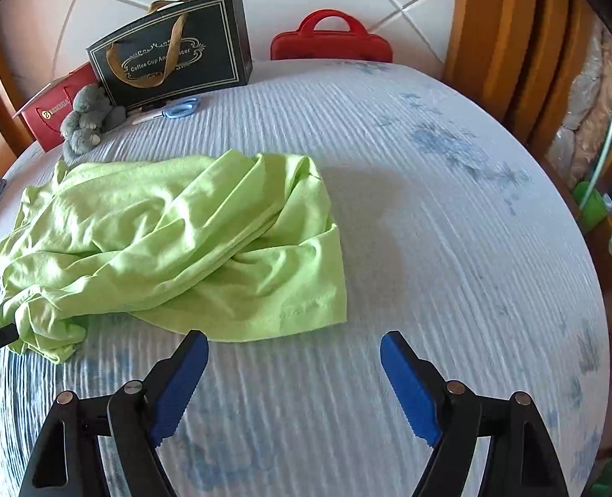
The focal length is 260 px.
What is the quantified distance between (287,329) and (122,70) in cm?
48.5

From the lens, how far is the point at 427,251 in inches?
7.75

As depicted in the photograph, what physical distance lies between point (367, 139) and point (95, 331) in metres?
0.339

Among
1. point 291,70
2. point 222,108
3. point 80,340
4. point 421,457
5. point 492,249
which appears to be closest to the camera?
point 421,457

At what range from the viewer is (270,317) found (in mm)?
164

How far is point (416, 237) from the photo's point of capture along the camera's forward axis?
8.06 inches

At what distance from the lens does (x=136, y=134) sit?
0.326 meters

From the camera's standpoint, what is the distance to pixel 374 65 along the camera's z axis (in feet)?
1.467

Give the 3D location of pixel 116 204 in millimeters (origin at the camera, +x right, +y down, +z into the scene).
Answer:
(-191, -48, 213)

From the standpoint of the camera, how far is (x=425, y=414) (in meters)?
0.065

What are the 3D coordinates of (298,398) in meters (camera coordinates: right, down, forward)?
(-0.004, 0.091, 0.142)

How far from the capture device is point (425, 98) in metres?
0.359

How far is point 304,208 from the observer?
19.9 centimetres

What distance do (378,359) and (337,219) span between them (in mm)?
115

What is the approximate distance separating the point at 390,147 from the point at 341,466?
299mm

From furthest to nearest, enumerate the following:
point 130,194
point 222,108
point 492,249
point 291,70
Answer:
1. point 291,70
2. point 222,108
3. point 130,194
4. point 492,249

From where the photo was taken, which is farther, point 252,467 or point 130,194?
point 130,194

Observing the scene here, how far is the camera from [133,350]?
15.6 cm

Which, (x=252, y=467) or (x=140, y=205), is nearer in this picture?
(x=252, y=467)

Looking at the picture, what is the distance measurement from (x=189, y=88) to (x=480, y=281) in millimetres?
503

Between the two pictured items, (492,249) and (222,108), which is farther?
(222,108)

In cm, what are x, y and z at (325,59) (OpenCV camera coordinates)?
(4.9, -42.0, 46.8)

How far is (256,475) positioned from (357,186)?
242 mm
